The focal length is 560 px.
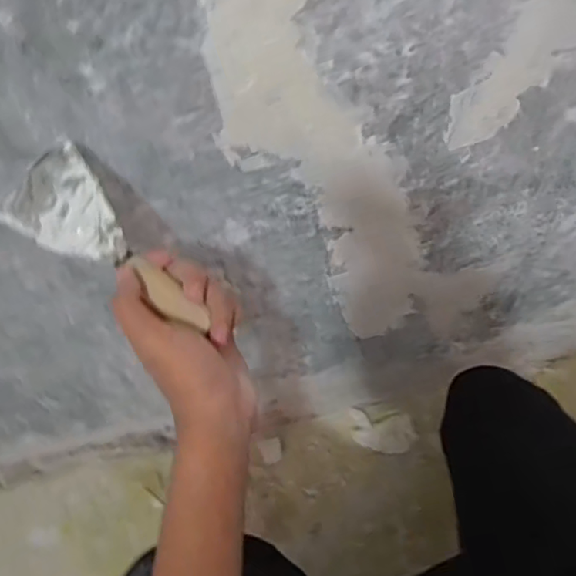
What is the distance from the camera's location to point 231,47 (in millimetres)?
386

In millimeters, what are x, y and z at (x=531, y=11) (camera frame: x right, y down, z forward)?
(179, -204, 403)

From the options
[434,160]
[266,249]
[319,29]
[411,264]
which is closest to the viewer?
[319,29]

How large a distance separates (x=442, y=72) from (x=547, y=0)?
86 mm

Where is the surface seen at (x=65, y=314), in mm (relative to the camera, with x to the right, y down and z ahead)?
(-233, 27, 597)

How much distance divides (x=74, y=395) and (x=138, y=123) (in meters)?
0.457

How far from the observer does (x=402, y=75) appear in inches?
17.14

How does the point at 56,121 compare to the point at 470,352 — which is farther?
the point at 470,352

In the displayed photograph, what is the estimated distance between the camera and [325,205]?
545 millimetres

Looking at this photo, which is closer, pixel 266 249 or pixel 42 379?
pixel 266 249

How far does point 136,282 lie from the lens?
1.223 ft

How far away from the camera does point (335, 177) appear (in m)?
0.516

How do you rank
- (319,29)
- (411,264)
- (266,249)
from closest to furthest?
(319,29), (266,249), (411,264)

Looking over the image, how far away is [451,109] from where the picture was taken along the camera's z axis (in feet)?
1.552

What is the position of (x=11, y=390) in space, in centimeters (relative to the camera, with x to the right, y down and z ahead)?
(-34.8, 12.8, 71.9)

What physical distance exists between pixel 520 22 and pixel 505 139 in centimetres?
12.7

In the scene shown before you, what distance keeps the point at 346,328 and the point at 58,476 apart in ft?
1.808

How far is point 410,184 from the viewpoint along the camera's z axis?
0.544m

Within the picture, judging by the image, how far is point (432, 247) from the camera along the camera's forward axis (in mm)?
643

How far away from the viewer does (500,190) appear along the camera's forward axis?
58.1 centimetres

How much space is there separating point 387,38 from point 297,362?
0.497 metres

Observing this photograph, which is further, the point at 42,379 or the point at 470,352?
the point at 470,352

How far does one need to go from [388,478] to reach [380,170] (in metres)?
0.592
